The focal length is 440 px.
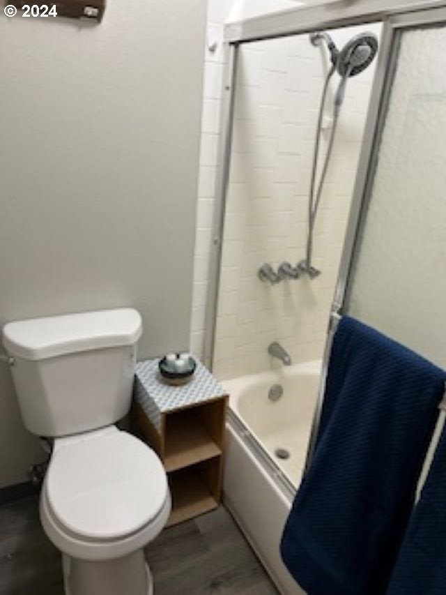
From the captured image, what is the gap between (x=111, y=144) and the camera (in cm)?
142

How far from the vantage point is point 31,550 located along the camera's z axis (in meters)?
1.56

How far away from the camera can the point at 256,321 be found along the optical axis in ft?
6.54

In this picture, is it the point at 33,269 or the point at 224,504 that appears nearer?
the point at 33,269

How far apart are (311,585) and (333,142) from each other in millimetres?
1545

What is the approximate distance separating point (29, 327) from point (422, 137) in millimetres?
1250

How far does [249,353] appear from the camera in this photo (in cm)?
203

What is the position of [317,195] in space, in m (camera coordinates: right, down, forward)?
(0.40, -0.43, 1.87)

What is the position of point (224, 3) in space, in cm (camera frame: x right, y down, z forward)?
(1, -97, 146)

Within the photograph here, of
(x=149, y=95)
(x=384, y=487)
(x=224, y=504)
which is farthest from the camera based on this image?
(x=224, y=504)

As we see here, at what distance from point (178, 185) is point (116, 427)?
0.90 m

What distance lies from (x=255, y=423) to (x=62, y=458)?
922 millimetres

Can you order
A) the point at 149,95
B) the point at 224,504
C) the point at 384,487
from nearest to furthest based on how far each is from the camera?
the point at 384,487 < the point at 149,95 < the point at 224,504

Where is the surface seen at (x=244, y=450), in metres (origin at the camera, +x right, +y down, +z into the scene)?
(0.08, 0.56, 1.62)

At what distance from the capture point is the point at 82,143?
1.38 meters

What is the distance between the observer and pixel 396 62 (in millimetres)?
937

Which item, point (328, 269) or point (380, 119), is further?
point (328, 269)

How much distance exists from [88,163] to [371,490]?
123 cm

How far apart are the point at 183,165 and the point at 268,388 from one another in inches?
42.5

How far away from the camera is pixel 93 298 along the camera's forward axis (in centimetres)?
158

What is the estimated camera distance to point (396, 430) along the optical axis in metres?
0.92

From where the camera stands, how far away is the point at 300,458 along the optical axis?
6.41ft

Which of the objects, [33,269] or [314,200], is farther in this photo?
[314,200]
